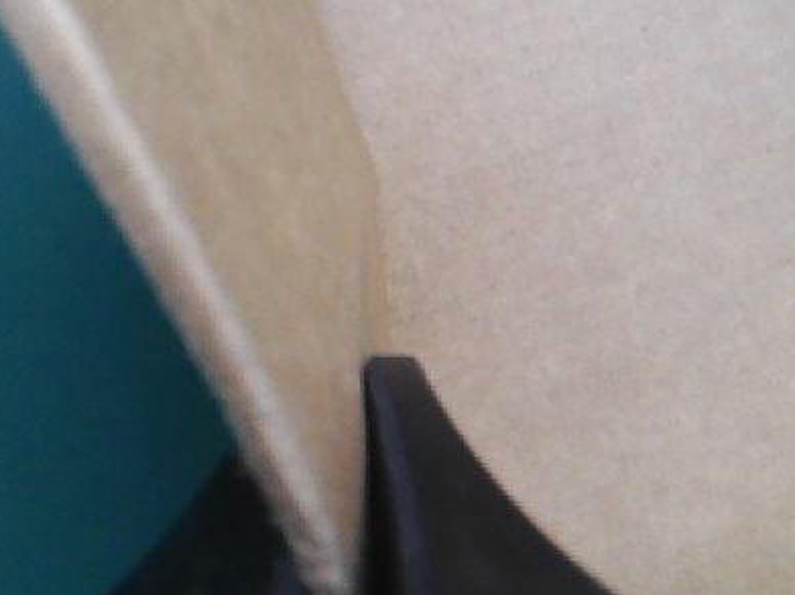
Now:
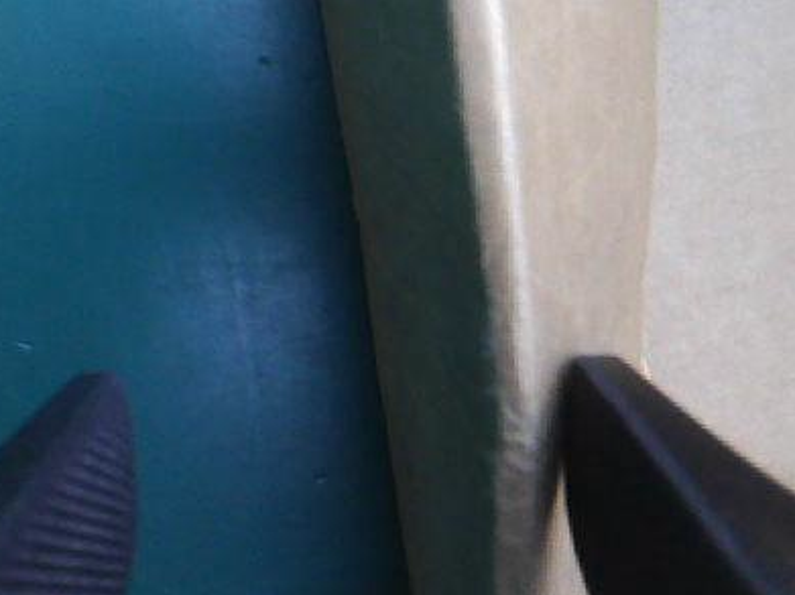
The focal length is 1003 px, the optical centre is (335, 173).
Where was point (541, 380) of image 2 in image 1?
moved
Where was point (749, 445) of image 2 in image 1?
out of view
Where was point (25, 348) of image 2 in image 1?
out of view
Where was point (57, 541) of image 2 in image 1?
on the gripper
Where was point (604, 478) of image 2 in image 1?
on the gripper
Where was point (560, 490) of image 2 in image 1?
on the gripper
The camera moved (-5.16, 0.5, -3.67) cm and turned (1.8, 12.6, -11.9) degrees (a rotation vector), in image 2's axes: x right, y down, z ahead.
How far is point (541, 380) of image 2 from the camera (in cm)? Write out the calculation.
In image 1: it moved, so can't triangulate
Depth by eye ≈ 11.2 cm
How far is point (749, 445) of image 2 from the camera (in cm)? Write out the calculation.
In image 1: out of view, so can't triangulate
Depth by eye ≈ 22.5 cm
